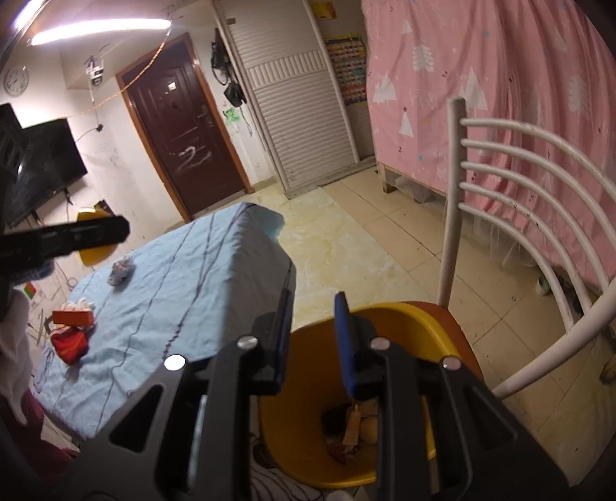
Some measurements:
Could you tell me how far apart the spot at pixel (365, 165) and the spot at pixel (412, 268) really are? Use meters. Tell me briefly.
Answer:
Straight line: 1.375 m.
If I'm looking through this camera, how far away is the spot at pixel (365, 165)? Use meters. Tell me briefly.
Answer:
2.180 m from the camera.
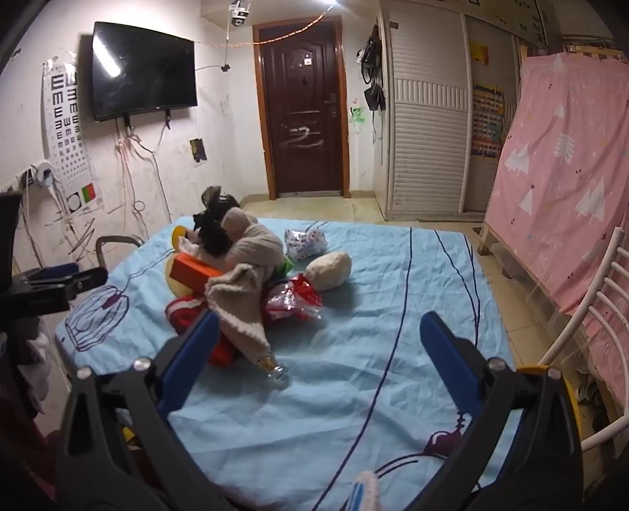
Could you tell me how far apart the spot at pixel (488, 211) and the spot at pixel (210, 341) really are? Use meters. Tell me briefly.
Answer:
Straight line: 1.832 m.
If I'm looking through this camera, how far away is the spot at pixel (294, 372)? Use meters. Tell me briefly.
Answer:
0.181 m from the camera.
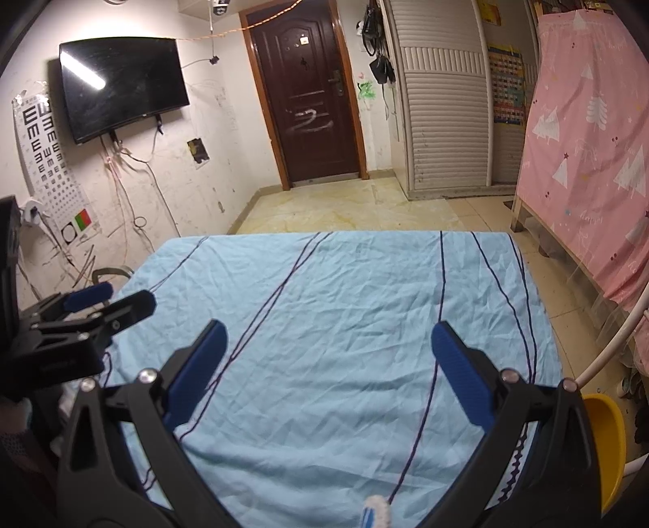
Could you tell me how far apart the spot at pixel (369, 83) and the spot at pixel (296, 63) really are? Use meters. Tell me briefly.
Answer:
Straight line: 0.717 m.
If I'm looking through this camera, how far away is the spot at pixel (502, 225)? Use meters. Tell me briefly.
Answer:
1.460 m from the camera.
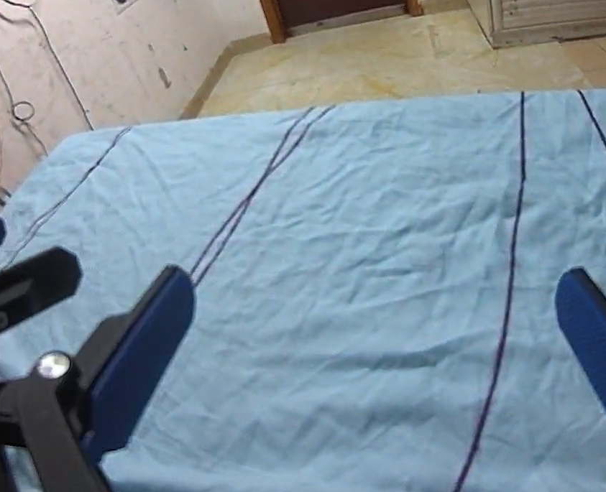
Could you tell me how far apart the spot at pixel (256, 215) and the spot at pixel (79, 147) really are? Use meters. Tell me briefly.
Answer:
Straight line: 0.280 m.
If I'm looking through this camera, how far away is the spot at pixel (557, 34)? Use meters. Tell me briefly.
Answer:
1.578 m from the camera.
